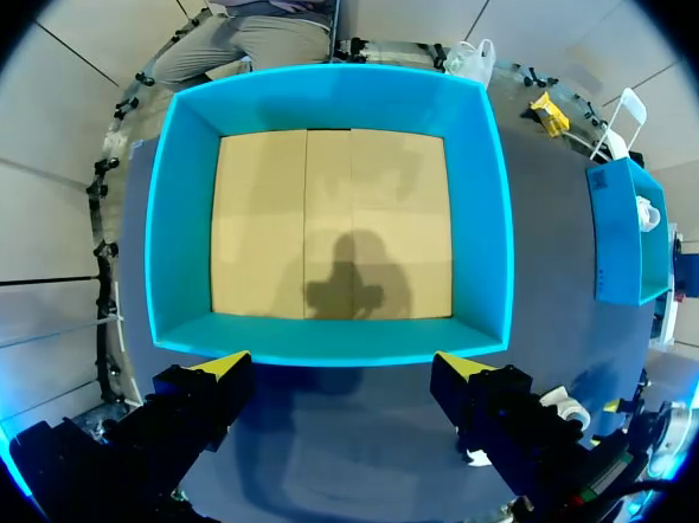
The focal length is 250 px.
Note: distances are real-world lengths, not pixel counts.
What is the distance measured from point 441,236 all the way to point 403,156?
12.9 cm

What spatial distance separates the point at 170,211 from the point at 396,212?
11.55 inches

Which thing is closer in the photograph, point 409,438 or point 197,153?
point 197,153

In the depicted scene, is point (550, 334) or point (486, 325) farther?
point (550, 334)

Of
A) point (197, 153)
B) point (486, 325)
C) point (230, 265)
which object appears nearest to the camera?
point (486, 325)

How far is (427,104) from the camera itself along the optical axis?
0.261m

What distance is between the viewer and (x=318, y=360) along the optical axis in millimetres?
204

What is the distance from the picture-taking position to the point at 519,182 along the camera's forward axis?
0.354 meters

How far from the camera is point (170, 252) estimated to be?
0.235 meters

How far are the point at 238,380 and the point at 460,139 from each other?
0.353 m

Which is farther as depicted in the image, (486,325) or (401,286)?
(401,286)

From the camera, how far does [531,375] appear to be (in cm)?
35.5

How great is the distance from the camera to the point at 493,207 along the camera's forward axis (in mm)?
232

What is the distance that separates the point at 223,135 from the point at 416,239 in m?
0.342

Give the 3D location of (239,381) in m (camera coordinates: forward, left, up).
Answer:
(0.093, 0.047, -0.052)

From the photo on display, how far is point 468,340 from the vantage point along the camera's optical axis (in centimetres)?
23.3

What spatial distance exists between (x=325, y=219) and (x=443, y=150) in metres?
0.214

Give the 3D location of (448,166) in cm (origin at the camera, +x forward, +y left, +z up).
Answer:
(33.8, -15.0, 14.3)

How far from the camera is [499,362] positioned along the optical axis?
1.155 ft

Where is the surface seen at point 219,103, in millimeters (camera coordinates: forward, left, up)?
(240, 163, 201)

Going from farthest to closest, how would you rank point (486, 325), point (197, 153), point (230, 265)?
point (230, 265) → point (197, 153) → point (486, 325)

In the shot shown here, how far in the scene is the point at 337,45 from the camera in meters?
1.010

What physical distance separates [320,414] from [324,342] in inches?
7.43
